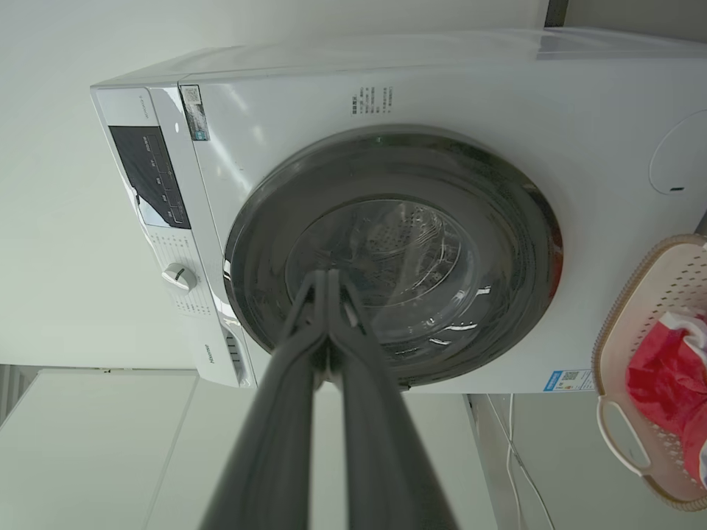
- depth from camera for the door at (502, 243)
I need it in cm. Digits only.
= 49.7
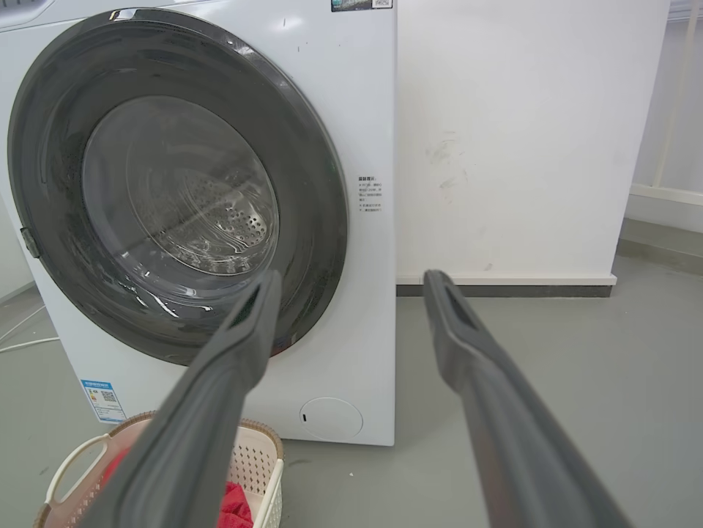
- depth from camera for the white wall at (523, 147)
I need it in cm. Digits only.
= 97.9
